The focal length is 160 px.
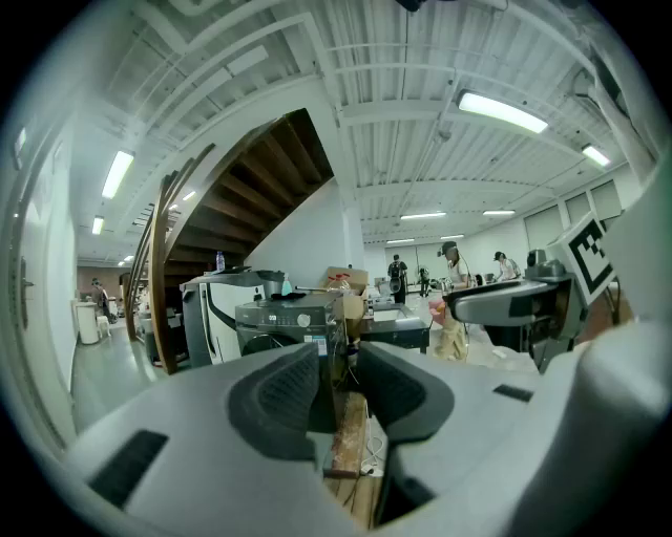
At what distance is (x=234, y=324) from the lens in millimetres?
1011

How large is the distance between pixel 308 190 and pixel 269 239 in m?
0.97

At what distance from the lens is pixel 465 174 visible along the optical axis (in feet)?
7.26

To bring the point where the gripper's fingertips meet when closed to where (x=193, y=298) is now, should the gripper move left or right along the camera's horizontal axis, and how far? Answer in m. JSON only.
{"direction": "left", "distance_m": 1.148}

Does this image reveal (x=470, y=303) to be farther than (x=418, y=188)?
No

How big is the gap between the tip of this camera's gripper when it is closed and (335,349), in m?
0.85

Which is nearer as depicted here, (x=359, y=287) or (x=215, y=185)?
(x=215, y=185)

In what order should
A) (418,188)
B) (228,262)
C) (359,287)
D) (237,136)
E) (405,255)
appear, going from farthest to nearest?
1. (405,255)
2. (418,188)
3. (228,262)
4. (359,287)
5. (237,136)

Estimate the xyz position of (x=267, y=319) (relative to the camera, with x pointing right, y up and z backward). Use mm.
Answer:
(-373, -291, -782)

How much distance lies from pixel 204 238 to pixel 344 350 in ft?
6.60

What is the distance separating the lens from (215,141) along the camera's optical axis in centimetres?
103.9

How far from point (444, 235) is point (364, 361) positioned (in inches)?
236.07

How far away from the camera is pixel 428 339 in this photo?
966mm

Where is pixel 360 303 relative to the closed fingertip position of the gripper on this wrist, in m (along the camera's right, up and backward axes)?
(0.202, -0.287, -1.254)

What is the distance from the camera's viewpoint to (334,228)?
88.15 inches

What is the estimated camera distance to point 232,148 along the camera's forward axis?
3.566ft

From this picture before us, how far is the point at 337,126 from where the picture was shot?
1.23 m

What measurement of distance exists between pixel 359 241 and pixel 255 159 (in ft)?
6.93

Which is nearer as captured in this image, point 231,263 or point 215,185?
point 215,185

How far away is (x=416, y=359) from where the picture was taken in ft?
0.22

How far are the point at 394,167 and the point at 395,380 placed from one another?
2.85m

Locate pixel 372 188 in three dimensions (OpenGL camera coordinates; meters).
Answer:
(0.672, 1.471, -2.798)

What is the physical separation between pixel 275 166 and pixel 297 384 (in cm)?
196.0

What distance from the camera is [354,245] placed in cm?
263.2

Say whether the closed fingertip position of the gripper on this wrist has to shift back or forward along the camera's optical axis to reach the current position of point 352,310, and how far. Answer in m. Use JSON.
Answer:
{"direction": "forward", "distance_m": 1.166}

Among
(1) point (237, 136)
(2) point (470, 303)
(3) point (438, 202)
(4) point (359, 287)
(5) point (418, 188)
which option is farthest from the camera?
(3) point (438, 202)

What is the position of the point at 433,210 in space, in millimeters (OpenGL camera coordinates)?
(2671, 1533, -3869)
